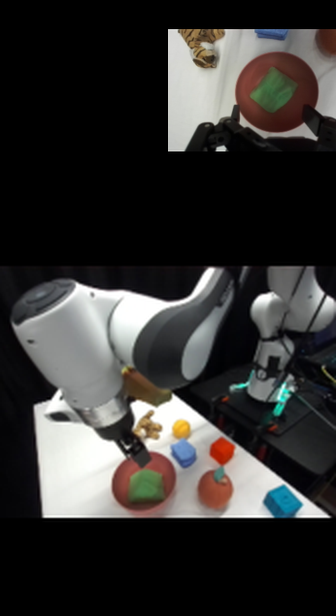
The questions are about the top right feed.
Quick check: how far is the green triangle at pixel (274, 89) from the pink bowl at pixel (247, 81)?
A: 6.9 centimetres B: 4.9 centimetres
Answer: A
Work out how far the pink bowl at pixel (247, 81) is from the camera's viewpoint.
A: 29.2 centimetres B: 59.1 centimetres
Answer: A
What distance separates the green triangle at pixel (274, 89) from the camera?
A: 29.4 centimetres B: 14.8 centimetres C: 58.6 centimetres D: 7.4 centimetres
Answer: A
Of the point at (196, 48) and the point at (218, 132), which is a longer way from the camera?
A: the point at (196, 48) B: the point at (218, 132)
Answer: A
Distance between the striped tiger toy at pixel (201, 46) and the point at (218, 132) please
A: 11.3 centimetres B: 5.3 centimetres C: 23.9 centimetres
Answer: C
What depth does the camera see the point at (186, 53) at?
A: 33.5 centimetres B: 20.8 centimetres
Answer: A
